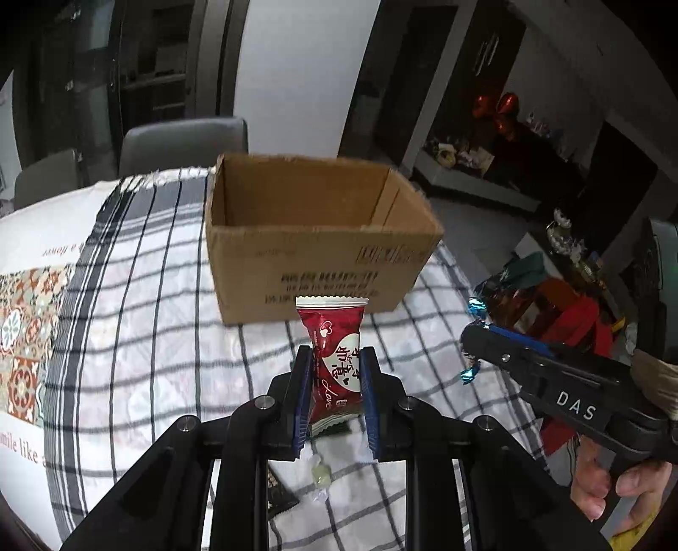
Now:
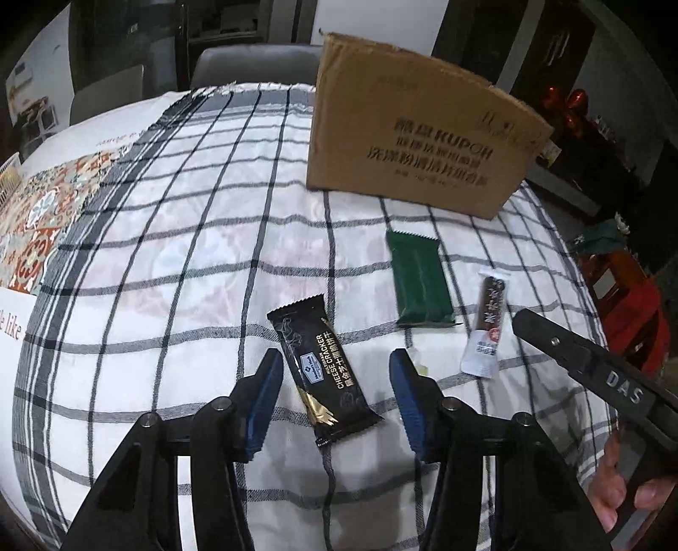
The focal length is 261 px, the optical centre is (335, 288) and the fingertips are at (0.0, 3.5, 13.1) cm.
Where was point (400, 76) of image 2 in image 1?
[276, 248]
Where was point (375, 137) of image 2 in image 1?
[267, 289]
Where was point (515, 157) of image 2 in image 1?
[403, 270]
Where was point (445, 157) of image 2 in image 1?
[333, 289]
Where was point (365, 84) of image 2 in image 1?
[245, 259]
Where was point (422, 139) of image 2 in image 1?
[308, 283]
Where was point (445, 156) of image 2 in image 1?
[332, 288]
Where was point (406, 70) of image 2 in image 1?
[281, 242]
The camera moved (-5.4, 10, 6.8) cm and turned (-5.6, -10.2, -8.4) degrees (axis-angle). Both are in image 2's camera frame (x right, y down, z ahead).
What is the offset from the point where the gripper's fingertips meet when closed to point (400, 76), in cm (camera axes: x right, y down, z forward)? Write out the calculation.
Same point in image 1: (276, 248)
Lens distortion: too large to triangulate
Estimated depth: about 14.4 cm
Right of the camera: about 4.9 cm
Down from the camera: about -15.9 cm
From the fingertips = (right, down, depth) - fingertips = (4.9, -15.9, 14.4) - (0.0, 3.5, 13.1) = (4.9, -19.4, 1.3) cm
Between the fingers? no
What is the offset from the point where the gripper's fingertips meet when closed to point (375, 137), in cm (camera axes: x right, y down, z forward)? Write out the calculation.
Same point in image 1: (267, 289)
Lens distortion: too large to triangulate
Estimated depth: about 19.6 cm
Right of the camera: about 3.4 cm
Down from the camera: about -13.0 cm
From the fingertips = (right, down, depth) - fingertips = (3.4, -13.0, 19.6) - (0.0, 3.5, 13.1) = (3.4, -16.5, 6.5) cm
Between the fingers? no
